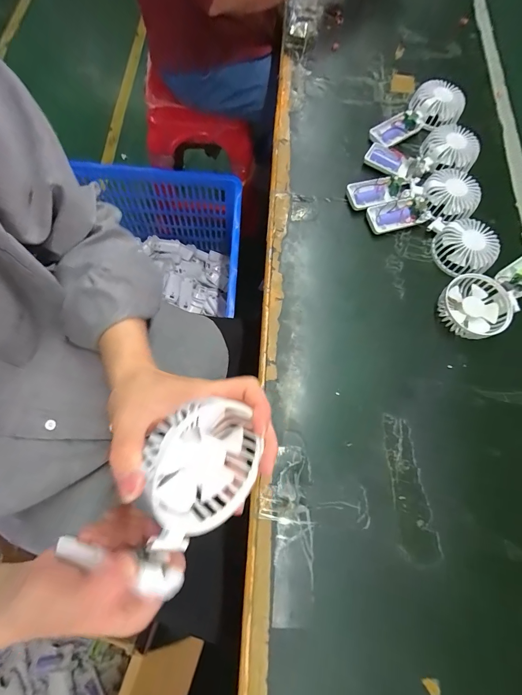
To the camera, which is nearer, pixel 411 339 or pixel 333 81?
pixel 411 339

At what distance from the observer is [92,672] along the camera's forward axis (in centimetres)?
71.8

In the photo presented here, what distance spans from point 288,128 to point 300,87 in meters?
0.10

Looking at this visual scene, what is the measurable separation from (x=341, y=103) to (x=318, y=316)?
41.8cm

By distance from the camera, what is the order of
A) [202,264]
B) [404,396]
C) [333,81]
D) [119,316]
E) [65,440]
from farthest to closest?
[202,264] > [333,81] > [404,396] > [65,440] > [119,316]

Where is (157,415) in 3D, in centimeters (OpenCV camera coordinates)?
(-7.7, 5.1, 24.2)

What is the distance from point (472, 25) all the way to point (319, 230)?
1.822 feet

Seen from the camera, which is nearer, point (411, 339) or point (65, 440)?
point (65, 440)

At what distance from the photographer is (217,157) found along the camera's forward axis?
130.6 cm

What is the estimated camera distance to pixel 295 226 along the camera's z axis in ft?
1.66

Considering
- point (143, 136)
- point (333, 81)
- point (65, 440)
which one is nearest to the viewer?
point (65, 440)

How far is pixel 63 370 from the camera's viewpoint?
379 millimetres

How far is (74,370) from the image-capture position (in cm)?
39.0

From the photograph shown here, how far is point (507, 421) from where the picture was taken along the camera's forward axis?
413 mm

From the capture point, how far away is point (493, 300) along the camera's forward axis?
17.85 inches

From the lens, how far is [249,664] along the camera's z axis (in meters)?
0.33

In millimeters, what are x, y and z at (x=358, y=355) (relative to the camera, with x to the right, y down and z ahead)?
(131, 11, 437)

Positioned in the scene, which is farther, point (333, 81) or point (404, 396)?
point (333, 81)

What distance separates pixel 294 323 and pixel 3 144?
33.7cm

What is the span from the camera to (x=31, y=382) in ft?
1.14

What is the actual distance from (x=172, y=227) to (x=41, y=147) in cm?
83.2

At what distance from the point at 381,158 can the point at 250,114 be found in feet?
1.45

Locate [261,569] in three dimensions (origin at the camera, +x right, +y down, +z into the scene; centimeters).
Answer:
(0.0, 24.3, 35.5)
